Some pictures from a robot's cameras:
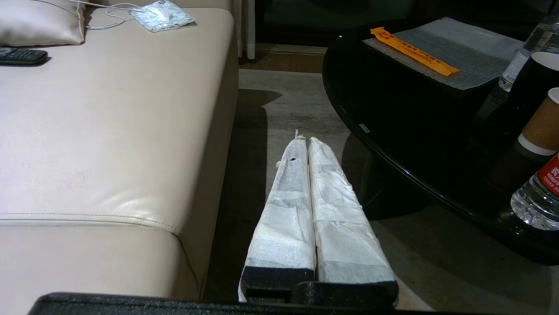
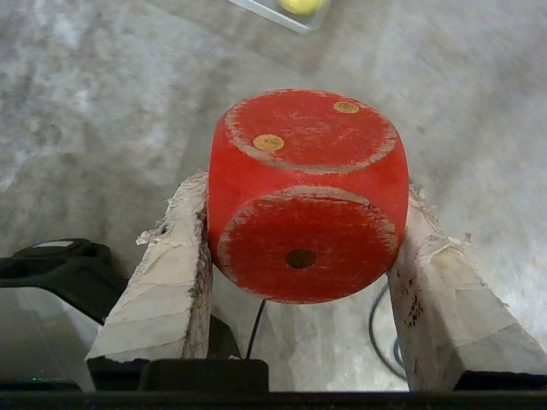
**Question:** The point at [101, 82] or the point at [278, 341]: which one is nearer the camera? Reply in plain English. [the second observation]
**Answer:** Should be the point at [101, 82].

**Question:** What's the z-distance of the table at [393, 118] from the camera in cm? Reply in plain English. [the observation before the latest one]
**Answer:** The table at [393, 118] sits about 55.0 cm away.

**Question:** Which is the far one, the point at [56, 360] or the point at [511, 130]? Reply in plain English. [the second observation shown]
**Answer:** That's the point at [511, 130].

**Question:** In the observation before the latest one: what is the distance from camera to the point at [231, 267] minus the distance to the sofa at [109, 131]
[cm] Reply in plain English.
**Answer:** The point at [231, 267] sits 29.2 cm further back.

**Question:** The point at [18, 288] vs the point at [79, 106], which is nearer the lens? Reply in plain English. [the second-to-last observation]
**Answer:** The point at [18, 288], by the look of it.

